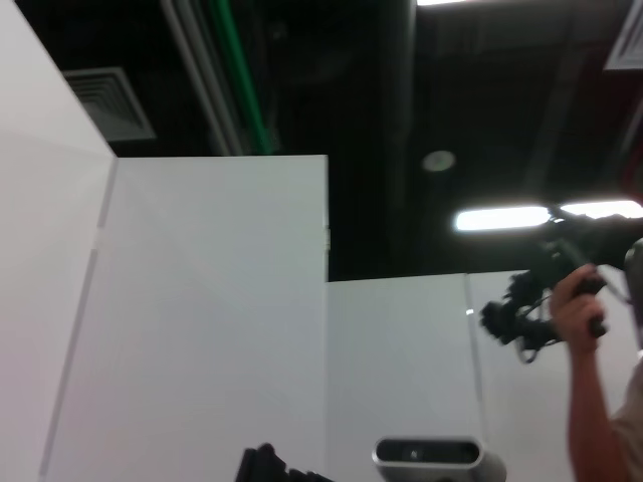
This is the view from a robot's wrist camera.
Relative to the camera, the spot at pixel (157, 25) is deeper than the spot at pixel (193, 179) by 1.79 m.
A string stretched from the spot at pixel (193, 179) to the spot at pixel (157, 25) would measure 2.09 m.
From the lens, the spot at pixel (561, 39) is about 3.67 m away.
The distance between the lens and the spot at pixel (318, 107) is 3.95 m.
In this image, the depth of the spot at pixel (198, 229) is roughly 1.11 m.
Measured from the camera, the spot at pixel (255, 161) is 1.19 m away.
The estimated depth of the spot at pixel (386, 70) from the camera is 3.65 m.
